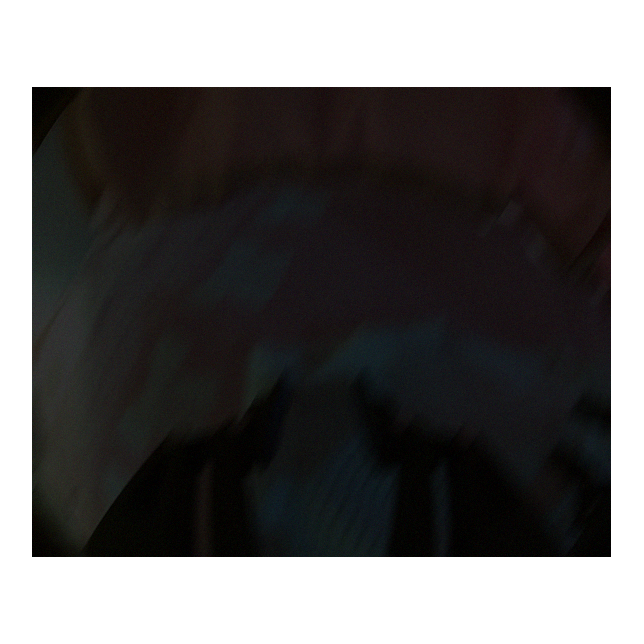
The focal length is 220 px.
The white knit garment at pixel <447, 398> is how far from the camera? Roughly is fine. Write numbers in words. Fourteen centimetres
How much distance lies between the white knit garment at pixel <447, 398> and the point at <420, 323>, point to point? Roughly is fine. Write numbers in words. Seven centimetres
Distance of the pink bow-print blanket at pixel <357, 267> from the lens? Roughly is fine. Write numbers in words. Twenty-two centimetres
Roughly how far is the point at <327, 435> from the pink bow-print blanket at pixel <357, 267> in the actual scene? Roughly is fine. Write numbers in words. Sixteen centimetres
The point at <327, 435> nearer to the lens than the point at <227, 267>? Yes
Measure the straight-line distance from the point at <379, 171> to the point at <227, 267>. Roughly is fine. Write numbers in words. Twenty-five centimetres
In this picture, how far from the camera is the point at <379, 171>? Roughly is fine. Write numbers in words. Twenty-six centimetres
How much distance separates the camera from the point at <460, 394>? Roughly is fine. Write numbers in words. Fourteen centimetres
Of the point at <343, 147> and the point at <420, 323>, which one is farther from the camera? The point at <343, 147>
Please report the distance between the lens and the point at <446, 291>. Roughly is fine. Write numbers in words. Twenty centimetres
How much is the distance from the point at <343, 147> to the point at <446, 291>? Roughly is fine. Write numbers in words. Twenty-three centimetres
